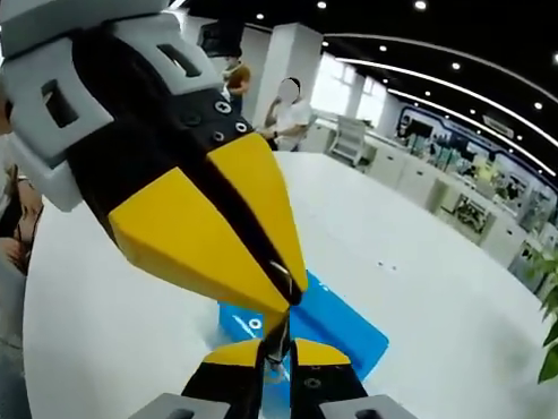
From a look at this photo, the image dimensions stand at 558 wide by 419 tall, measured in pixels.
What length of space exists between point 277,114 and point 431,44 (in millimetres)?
2545

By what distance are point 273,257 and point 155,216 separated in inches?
1.25

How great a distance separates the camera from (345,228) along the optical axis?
544 mm

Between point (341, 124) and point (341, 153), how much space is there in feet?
1.232

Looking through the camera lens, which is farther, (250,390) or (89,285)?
(89,285)

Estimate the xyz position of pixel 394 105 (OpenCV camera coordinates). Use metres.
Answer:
(2.850, -2.595, 5.053)

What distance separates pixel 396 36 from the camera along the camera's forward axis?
8.362 feet

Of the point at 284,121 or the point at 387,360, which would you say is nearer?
the point at 387,360

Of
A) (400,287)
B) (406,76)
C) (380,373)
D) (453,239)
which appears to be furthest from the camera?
(406,76)

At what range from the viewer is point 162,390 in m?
0.163

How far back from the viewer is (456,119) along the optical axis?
4108 millimetres

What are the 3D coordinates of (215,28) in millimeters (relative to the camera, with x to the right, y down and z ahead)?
(-499, -1472, 1485)

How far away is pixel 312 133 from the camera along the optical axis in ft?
10.121

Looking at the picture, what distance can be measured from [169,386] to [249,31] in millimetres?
4841

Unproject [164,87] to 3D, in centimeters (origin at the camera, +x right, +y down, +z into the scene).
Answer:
(-3.5, -3.8, 6.2)

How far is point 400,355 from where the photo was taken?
256 mm

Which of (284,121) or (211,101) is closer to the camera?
(211,101)

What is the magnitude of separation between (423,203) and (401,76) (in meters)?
3.742

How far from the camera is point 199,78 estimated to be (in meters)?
0.070

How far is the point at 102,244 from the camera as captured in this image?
1.021 ft

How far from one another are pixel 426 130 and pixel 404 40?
81.50 inches

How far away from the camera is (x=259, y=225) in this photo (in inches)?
2.42

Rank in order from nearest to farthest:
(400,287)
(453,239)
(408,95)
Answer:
(400,287), (453,239), (408,95)
